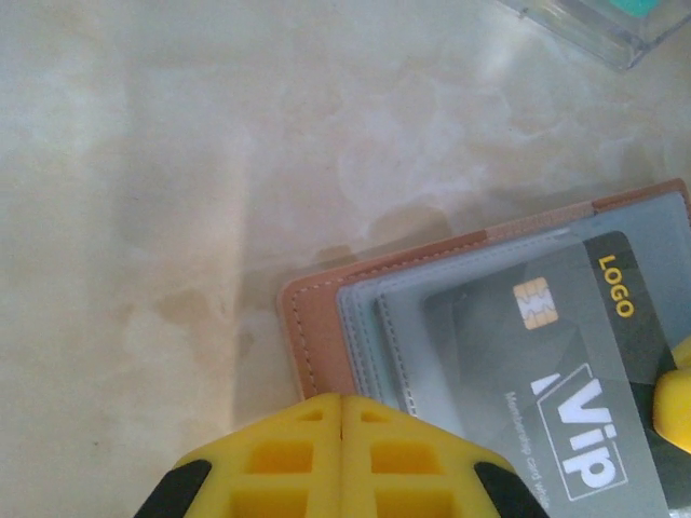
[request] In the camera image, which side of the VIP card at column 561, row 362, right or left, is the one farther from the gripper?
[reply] right
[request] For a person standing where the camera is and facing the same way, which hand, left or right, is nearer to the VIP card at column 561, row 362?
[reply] right
